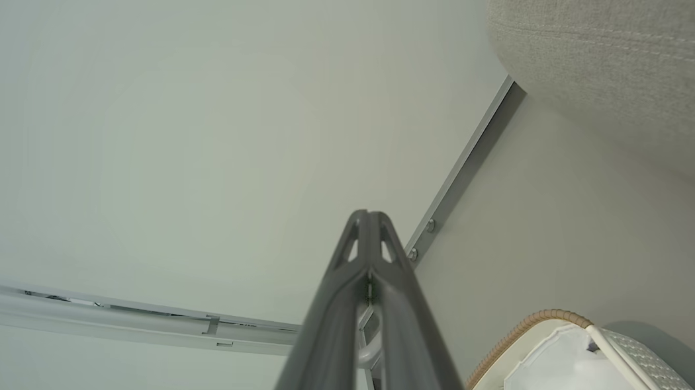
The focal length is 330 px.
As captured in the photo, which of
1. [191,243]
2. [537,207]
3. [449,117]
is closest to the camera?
[537,207]

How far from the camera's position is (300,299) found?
2.933ft

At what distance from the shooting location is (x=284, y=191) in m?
0.72

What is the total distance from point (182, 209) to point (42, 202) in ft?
0.87

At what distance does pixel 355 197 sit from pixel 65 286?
2.340 ft

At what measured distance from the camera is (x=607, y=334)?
321 millimetres

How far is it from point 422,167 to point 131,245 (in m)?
0.68

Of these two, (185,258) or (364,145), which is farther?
(185,258)

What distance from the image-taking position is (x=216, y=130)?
632 millimetres

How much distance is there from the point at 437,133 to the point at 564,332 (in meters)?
0.44

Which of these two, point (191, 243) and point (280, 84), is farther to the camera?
point (191, 243)

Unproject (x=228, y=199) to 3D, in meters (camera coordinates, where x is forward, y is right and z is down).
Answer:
(0.710, -0.257, 0.011)

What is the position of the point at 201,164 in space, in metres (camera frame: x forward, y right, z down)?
(0.661, -0.294, -0.062)

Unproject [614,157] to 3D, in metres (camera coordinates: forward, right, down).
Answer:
(0.478, 0.413, -0.058)

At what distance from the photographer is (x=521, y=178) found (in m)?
0.65

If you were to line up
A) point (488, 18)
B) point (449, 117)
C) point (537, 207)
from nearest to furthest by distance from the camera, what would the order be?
point (488, 18), point (537, 207), point (449, 117)

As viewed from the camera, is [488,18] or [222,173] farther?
[222,173]

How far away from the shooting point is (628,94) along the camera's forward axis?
0.646 feet

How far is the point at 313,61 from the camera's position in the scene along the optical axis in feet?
1.93

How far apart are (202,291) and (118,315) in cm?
18.1

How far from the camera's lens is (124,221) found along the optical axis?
2.287ft

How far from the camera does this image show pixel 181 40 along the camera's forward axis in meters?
0.55

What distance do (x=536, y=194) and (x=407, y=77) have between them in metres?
0.33
